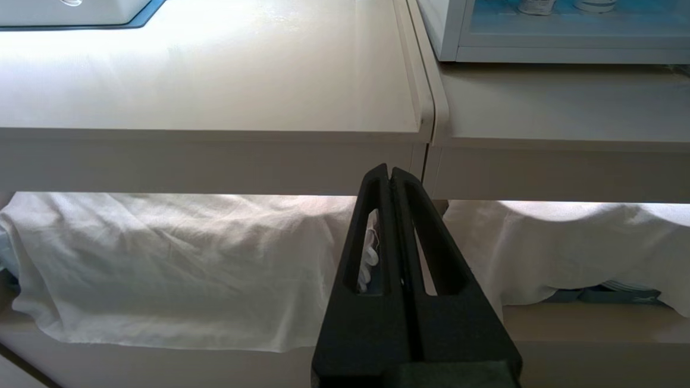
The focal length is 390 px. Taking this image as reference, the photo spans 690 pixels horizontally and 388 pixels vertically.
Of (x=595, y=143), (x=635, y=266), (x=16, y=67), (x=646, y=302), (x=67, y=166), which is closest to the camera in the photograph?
(x=595, y=143)

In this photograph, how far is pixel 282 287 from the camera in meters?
0.760

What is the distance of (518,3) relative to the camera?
0.543m

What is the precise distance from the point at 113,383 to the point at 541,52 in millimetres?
1148

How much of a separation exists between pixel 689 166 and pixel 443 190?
0.277 m

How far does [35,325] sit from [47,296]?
0.245 feet

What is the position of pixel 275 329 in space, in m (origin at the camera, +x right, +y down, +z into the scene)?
(-0.138, 0.268, 0.776)

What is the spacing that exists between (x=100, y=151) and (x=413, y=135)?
1.154 feet

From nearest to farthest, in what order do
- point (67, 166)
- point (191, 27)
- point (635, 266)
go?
point (67, 166), point (191, 27), point (635, 266)

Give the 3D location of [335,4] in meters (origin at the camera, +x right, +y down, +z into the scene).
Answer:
(-0.018, -0.359, 0.743)

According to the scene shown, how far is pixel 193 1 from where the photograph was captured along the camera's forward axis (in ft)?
2.491

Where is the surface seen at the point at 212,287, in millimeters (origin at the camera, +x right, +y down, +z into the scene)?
(-261, 183, 773)

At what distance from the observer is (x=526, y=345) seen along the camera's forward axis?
78.1 centimetres

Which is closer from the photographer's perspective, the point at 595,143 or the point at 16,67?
the point at 595,143

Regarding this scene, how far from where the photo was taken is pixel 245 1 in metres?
0.759

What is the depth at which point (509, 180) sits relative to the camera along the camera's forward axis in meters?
0.462

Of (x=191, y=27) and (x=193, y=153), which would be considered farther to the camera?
(x=191, y=27)

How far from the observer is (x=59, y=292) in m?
0.799

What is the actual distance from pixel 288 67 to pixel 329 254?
34.6 centimetres

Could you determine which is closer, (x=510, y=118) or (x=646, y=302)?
(x=510, y=118)

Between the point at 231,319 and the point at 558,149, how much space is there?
66.3cm

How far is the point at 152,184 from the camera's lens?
19.00 inches

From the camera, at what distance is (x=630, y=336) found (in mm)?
773
